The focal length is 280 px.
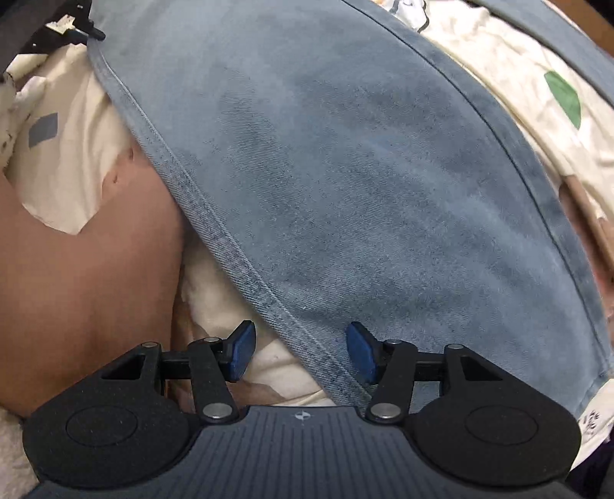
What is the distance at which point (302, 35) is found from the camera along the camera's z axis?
187 mm

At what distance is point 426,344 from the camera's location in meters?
0.151

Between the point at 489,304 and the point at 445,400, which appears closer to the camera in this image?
the point at 445,400

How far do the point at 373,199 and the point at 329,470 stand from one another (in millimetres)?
150

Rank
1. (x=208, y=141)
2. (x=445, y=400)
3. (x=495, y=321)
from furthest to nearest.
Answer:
1. (x=208, y=141)
2. (x=495, y=321)
3. (x=445, y=400)

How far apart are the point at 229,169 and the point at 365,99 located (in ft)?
0.345

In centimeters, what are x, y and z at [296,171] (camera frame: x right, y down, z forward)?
(-0.5, -5.0, 17.0)

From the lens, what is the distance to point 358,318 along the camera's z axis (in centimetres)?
15.5

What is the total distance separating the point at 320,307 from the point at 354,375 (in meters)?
0.044

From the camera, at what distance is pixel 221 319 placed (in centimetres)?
16.7

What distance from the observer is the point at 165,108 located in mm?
180

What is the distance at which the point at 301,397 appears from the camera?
0.157 meters

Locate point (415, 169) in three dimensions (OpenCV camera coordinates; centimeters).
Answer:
(7.2, -5.4, 16.8)

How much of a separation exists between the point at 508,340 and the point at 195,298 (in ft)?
0.686

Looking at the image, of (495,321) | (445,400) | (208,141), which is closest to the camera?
(445,400)

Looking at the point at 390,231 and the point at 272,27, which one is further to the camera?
the point at 272,27

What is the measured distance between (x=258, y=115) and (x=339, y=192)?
79 mm

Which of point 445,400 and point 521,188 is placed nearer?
point 445,400

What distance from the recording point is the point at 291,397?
15.7 centimetres

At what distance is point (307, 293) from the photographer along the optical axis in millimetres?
158

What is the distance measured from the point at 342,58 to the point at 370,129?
0.069 meters

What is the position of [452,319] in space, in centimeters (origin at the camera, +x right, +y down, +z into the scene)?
(9.0, 4.0, 15.2)

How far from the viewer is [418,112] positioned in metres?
0.171
